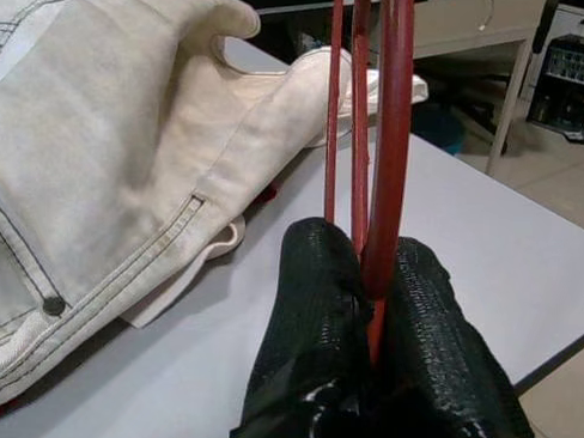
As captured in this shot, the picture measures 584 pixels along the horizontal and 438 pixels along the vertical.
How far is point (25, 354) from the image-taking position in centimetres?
20.1

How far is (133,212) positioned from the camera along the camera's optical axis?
24.4 centimetres

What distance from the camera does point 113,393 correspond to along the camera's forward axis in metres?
0.22

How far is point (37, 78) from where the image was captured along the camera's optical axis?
249 millimetres

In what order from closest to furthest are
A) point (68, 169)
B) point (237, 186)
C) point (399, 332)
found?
point (399, 332) < point (68, 169) < point (237, 186)

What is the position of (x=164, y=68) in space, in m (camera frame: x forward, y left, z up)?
(0.289, 0.075, 0.088)

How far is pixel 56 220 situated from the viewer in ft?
0.71

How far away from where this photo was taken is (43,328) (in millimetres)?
208

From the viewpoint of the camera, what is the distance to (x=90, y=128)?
0.24m

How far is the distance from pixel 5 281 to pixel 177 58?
0.613ft

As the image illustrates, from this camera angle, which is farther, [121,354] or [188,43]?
[188,43]

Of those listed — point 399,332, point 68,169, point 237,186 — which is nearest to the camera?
point 399,332

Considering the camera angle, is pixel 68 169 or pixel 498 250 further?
pixel 498 250

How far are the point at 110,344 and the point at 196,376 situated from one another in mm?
49

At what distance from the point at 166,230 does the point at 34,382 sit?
91mm

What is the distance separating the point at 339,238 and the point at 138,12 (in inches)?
10.67

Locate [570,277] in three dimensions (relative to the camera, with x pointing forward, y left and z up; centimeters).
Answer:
(28.9, -17.1, -3.6)

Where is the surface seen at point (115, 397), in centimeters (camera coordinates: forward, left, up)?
(22.0, 7.8, -7.9)

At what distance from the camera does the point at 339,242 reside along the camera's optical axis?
78mm

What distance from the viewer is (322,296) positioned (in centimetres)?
6.5

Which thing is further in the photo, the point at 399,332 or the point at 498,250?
the point at 498,250

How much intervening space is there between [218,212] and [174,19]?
0.13 meters

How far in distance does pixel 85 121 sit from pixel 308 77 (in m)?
0.21
